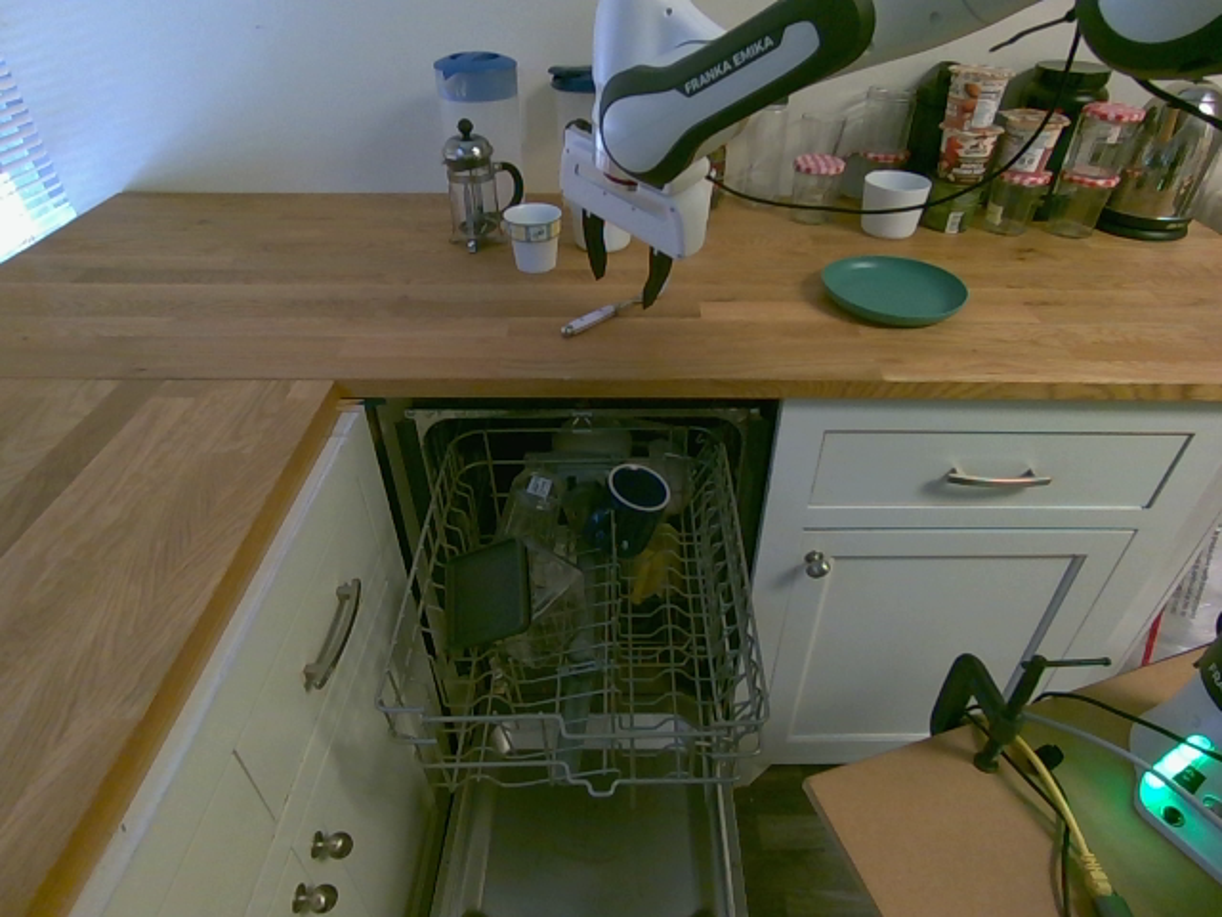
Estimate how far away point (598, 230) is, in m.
0.928
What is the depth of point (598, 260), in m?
0.962
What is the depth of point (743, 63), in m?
0.579
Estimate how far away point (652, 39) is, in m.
0.704
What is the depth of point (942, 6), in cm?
52.2
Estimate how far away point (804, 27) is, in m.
0.545
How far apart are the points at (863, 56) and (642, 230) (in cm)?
34.0
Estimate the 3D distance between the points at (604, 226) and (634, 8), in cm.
27.5
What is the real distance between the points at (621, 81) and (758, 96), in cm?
12.9
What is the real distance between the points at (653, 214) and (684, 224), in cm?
4.4
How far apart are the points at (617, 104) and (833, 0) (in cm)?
19.4
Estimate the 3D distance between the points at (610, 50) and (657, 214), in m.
0.171
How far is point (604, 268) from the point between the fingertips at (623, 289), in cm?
4.1
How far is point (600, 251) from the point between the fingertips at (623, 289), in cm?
5.5
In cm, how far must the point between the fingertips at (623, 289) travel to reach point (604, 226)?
8.1
